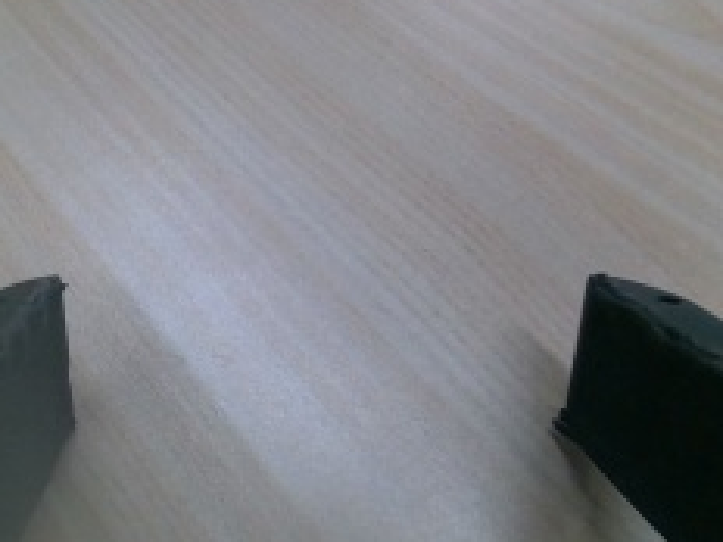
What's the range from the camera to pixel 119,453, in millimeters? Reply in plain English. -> From the viewpoint of this photo, pixel 119,453 is 98 mm away.
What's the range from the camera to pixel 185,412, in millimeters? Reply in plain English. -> From the viewpoint of this photo, pixel 185,412 is 103 mm away.
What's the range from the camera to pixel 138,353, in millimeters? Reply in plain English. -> From the viewpoint of this photo, pixel 138,353 is 106 mm away.
